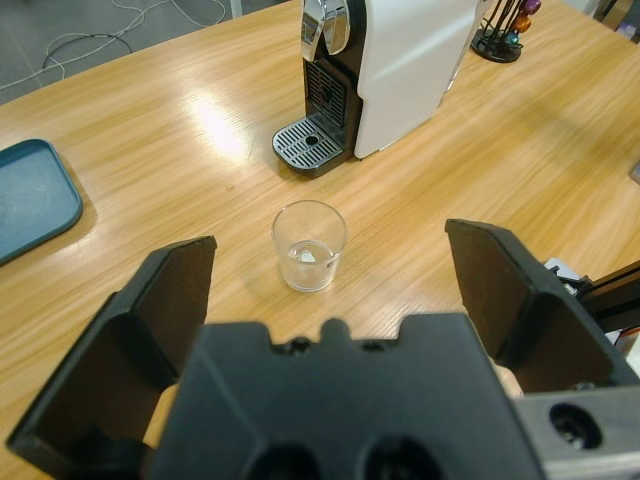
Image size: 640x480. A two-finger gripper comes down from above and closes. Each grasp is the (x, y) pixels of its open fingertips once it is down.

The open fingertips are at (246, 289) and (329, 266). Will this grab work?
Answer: No

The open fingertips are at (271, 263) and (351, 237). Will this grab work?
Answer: Yes

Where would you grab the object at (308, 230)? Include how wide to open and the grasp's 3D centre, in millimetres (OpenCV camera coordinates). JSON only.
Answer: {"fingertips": [[265, 240], [352, 246]], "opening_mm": 90, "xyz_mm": [-18, -16, 307]}

